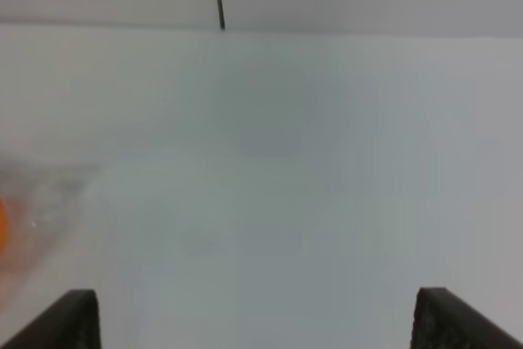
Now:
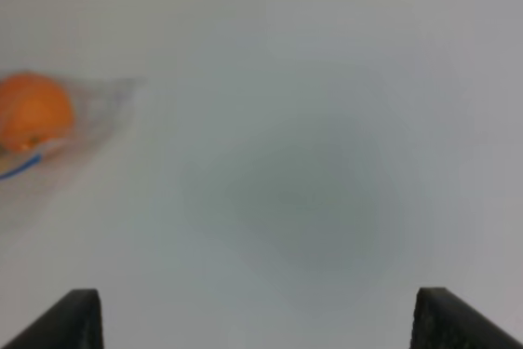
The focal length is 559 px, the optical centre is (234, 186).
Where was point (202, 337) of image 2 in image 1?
out of view
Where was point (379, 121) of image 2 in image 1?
[362, 253]
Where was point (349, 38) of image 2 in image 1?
[335, 135]
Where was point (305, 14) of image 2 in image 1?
[288, 94]
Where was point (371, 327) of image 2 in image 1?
out of view
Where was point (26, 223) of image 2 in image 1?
out of view
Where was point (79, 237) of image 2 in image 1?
out of view
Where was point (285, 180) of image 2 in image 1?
[255, 323]
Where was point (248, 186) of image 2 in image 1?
[214, 327]
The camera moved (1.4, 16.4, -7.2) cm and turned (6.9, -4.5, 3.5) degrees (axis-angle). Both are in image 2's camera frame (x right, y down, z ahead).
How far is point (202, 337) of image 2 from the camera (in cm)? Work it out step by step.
In image 1: out of view, so can't triangulate
Estimated depth ≈ 42.1 cm
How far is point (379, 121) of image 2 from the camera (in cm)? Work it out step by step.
In image 1: (362, 253)
Lens distortion: small
Without the rotation = (362, 253) rotated by (-6.9, 4.5, -3.5) degrees = (419, 315)
Parallax in y = 315 - 121 = 194 px
Pixels from centre = 315 - 186 = 129 px
Depth = (focal length × move down - pixels from centre × move ahead) / parallax = (559 × 16.4 - 129 × (-7.2)) / 194 = (9167.6 - (-928.8)) / 194 = 10096.4 / 194 = 52.0 cm
